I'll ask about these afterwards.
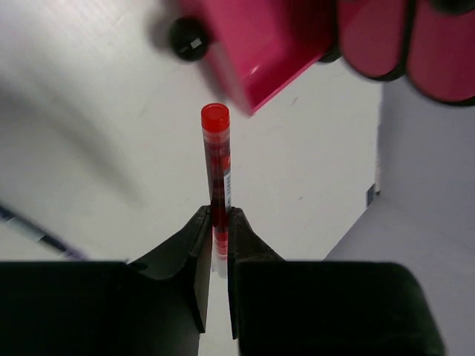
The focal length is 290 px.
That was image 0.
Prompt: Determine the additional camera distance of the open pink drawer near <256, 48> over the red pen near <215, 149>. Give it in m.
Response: 0.160 meters.

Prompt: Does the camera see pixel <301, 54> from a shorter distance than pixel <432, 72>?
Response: No.

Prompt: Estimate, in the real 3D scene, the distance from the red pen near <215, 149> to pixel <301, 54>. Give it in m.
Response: 0.212 meters.

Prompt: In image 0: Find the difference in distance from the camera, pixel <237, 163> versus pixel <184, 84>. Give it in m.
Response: 0.100 meters.

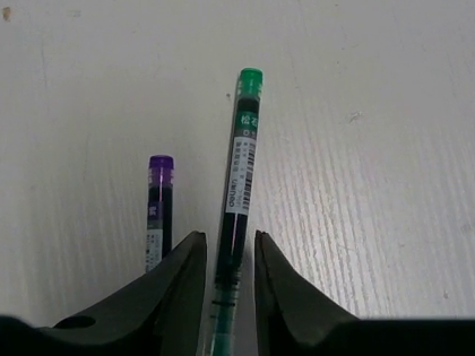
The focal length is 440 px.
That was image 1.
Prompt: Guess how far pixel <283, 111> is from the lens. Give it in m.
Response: 0.183 meters.

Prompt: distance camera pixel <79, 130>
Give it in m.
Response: 0.182 meters.

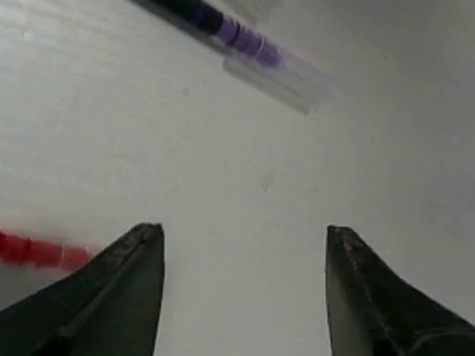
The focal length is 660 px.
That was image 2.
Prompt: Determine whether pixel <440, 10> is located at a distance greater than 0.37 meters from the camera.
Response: No.

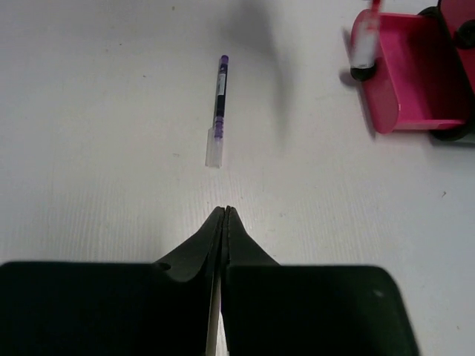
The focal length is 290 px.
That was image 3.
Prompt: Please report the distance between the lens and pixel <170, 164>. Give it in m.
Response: 0.288 meters.

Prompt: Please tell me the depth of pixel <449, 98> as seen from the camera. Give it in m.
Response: 0.384 meters.

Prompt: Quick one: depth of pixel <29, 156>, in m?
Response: 0.259 meters.

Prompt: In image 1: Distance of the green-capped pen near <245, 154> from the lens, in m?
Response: 0.172 meters.

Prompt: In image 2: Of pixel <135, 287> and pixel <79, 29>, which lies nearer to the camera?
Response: Pixel <135, 287>.

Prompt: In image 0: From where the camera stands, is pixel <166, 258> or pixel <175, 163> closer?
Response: Pixel <166, 258>.

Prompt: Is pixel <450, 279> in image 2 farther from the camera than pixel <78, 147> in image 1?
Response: Yes.

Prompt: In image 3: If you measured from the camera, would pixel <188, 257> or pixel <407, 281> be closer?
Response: Pixel <188, 257>.

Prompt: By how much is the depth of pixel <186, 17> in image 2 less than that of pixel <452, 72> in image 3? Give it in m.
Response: 0.180 meters.

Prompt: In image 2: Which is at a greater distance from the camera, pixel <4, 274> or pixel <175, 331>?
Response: Pixel <175, 331>.

